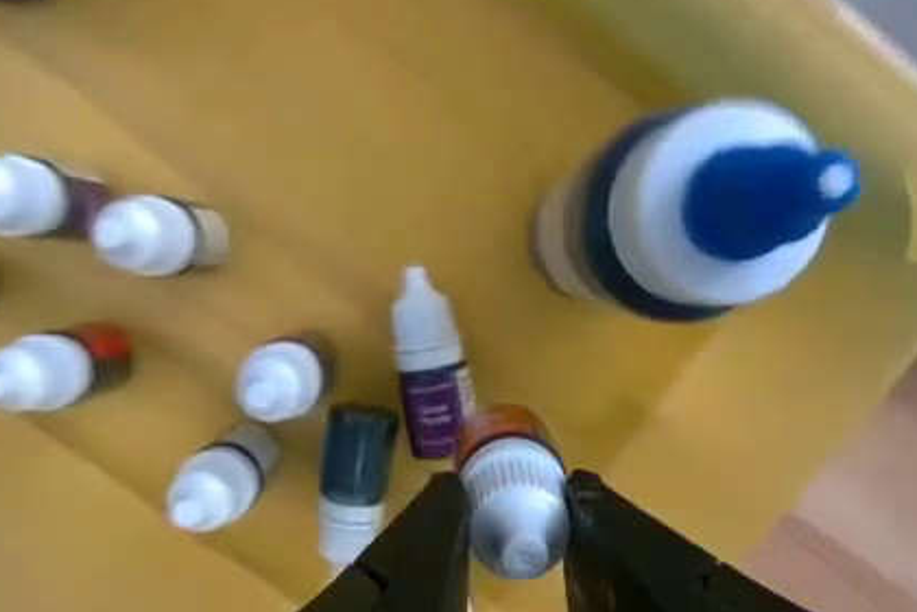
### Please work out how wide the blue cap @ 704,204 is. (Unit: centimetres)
about 1.2 centimetres

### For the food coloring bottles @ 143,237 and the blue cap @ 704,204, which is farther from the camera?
the food coloring bottles

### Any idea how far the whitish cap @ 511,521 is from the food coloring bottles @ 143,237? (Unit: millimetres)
about 104 millimetres

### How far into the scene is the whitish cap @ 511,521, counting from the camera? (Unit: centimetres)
about 9.3 centimetres

